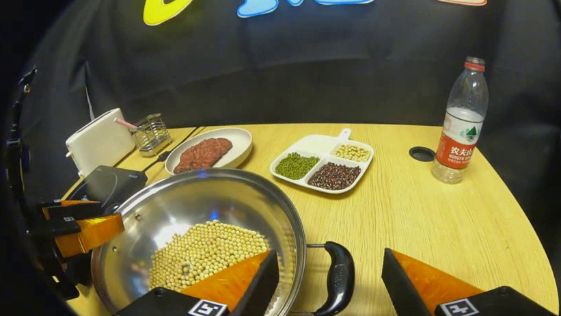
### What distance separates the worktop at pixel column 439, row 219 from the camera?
0.224 m

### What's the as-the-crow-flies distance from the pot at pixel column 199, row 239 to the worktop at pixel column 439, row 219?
0.325 m

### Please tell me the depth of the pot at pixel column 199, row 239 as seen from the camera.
0.269 m

